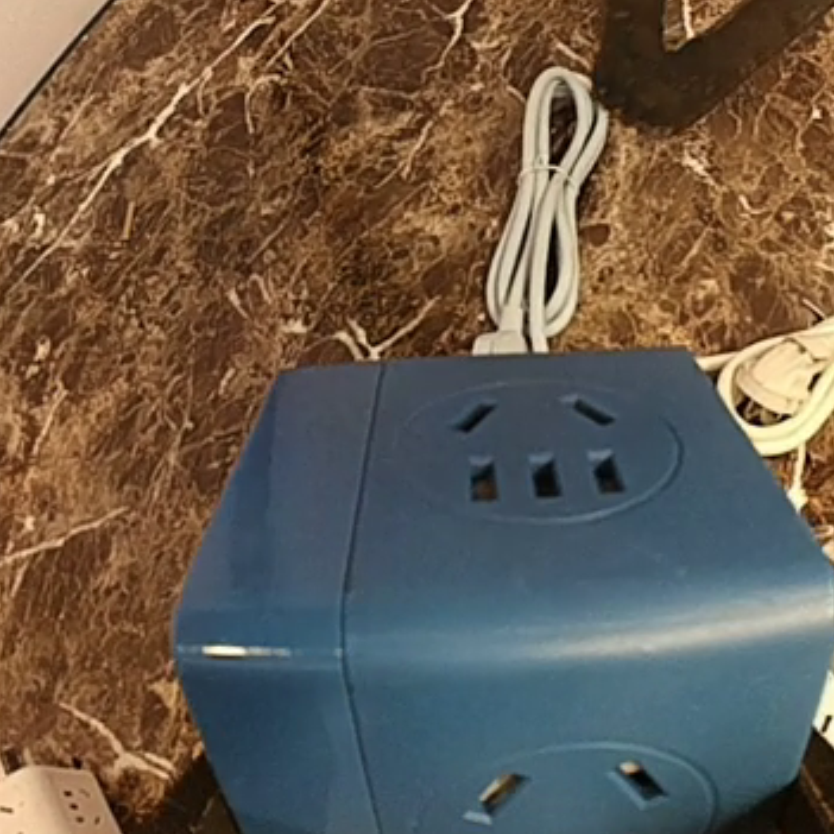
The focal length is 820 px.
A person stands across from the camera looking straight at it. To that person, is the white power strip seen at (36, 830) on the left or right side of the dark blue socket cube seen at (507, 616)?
right
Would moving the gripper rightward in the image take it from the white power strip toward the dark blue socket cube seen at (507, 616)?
yes
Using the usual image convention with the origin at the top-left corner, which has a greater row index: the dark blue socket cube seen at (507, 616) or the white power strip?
the white power strip
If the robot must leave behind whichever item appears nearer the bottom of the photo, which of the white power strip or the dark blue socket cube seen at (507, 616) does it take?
the dark blue socket cube
